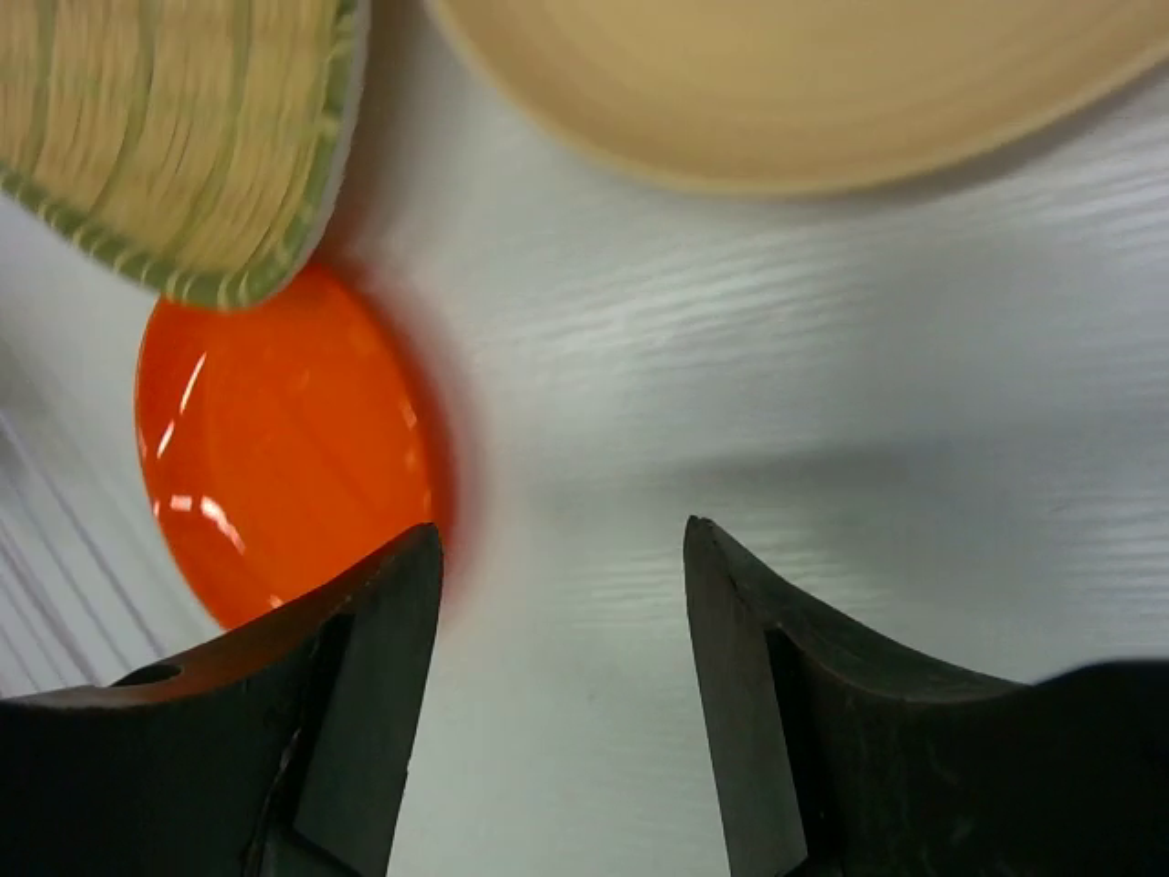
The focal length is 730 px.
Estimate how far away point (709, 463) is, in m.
0.182
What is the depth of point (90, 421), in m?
0.315
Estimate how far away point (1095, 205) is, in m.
0.136
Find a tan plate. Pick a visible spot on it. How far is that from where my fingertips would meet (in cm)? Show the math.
Where the fingertips would meet: at (562, 537), depth ≈ 14.9 cm
Tan plate: at (713, 95), depth ≈ 15.9 cm
Forward = object depth - fingertip depth = 15.9 - 14.9 = 1.0 cm
Right of the fingertips ≈ 3.3 cm
Down from the fingertips ≈ -9.6 cm
Distance = √(forward² + right² + down²) = √(1.0² + 3.3² + (-9.6)²) = 10.2 cm
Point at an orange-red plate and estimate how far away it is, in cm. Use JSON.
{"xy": [289, 437], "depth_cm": 24.8}
